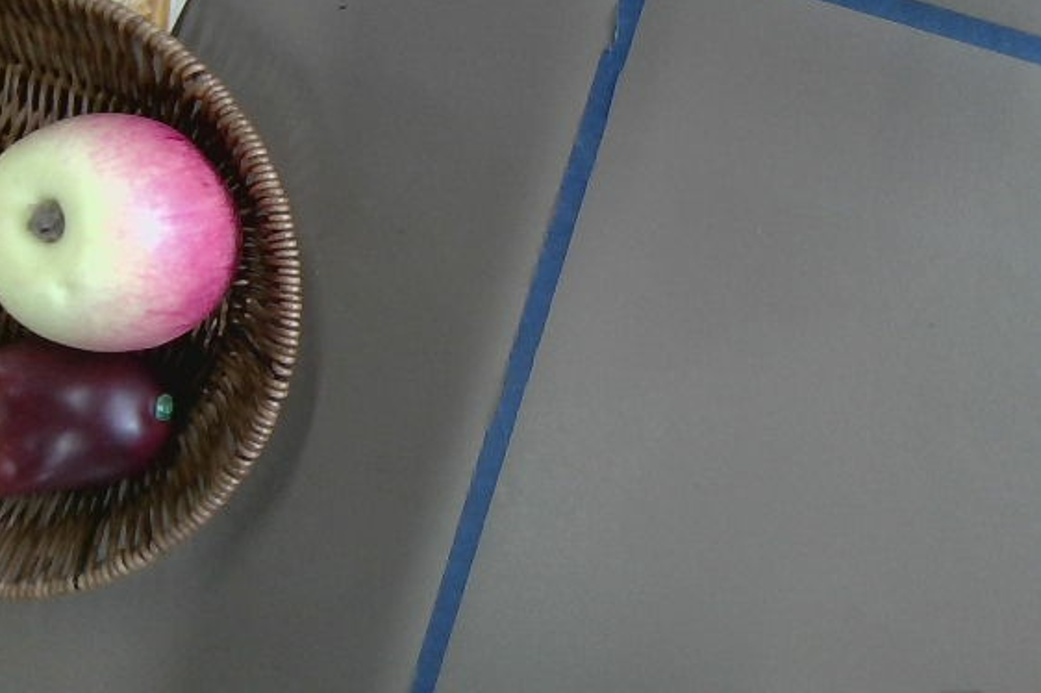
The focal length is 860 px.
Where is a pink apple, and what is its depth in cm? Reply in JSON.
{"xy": [113, 215], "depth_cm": 27.1}
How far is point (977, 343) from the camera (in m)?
0.336
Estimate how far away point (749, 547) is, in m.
0.348
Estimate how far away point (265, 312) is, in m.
0.321
